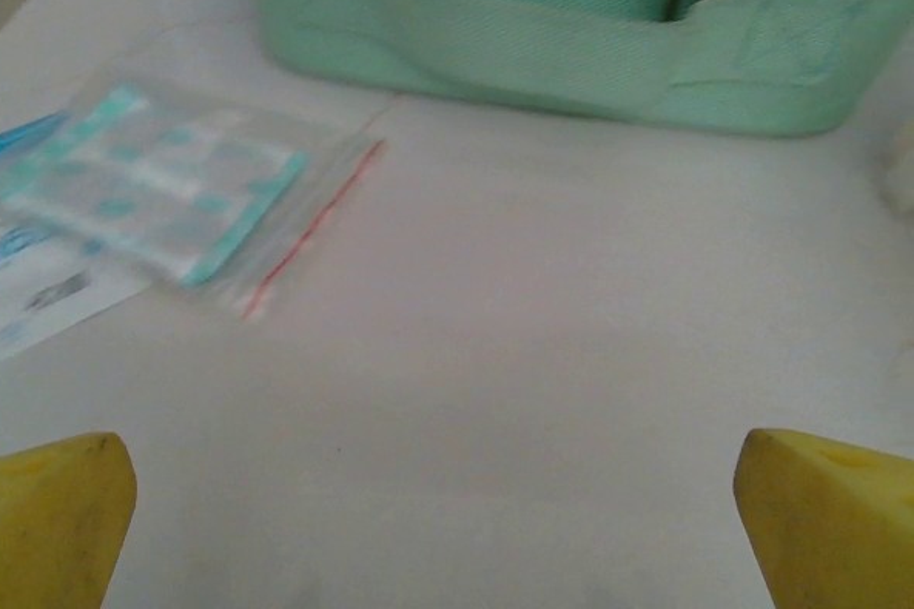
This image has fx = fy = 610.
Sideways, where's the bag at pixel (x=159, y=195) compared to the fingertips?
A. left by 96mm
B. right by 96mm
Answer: A. left by 96mm
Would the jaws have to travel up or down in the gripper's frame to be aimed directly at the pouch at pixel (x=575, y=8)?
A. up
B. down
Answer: A. up
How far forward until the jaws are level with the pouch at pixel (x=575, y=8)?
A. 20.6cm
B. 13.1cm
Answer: B. 13.1cm
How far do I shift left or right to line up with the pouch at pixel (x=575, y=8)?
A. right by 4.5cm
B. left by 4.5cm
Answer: A. right by 4.5cm
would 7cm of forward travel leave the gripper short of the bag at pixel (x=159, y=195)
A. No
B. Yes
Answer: B. Yes
